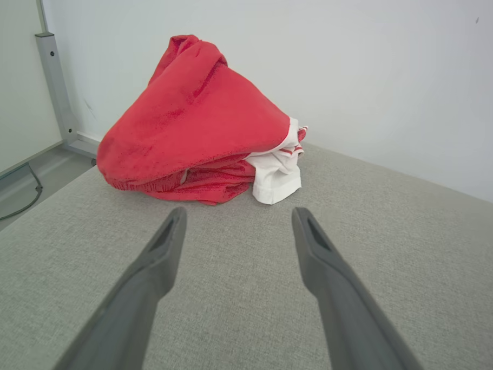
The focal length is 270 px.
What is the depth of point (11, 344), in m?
0.177
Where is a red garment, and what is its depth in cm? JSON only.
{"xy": [202, 119], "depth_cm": 27.0}
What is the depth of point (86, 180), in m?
0.315
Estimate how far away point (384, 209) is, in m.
0.318
